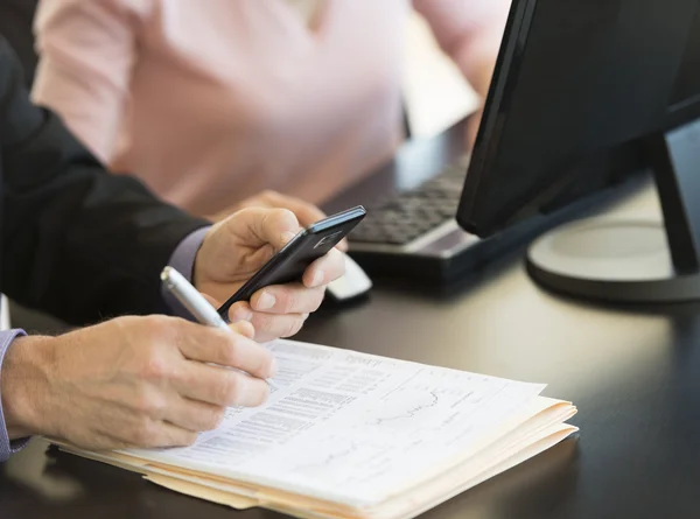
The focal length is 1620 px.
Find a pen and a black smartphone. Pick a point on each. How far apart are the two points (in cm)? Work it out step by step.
Pen: pixel (195, 302), depth ≈ 112.4 cm
Black smartphone: pixel (298, 254), depth ≈ 119.0 cm
Difference across the image ≈ 7.7 cm
Depth difference = 119.0 - 112.4 = 6.6 cm
Total distance = √(difference across the image² + depth difference²) = √(7.7² + 6.6²) = 10.1 cm
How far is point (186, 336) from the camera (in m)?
1.12
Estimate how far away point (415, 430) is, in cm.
111.8
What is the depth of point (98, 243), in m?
1.58
